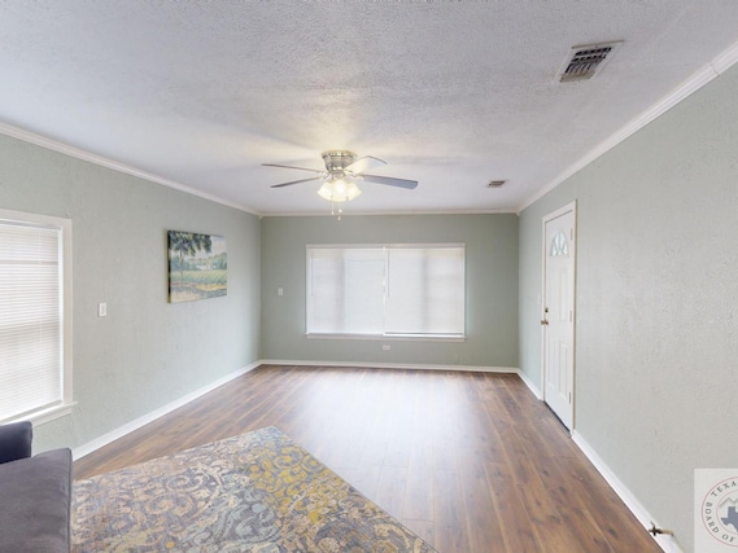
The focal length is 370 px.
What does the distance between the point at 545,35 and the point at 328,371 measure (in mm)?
5020

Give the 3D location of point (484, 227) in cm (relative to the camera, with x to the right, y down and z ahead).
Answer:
(178, -76, 565)

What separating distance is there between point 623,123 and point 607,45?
3.37 ft

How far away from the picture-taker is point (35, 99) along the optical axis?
2.08 metres

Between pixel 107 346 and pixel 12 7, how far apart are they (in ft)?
8.95

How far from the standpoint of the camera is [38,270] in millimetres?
2768

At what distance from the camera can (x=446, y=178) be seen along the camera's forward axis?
3.75m

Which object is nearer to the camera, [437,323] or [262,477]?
[262,477]

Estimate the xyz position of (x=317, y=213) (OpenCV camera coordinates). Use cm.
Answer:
(-83, -102, 595)

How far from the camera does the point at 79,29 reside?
147 centimetres

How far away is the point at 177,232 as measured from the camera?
4.11 meters

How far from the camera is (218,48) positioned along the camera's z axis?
1581 millimetres

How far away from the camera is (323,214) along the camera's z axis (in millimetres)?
5964

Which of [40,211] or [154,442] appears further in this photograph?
[154,442]

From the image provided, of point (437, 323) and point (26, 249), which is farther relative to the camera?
point (437, 323)

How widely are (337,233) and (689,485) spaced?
4967 millimetres

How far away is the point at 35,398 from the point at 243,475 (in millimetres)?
1643

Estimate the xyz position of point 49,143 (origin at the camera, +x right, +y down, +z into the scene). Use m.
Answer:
(-2.35, -0.98, 2.75)

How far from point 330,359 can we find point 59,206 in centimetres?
407

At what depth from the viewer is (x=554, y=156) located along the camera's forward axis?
9.92 ft

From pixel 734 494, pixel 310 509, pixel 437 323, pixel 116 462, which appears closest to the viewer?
pixel 734 494

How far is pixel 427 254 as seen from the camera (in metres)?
5.79

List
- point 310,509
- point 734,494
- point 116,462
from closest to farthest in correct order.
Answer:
point 734,494 → point 310,509 → point 116,462
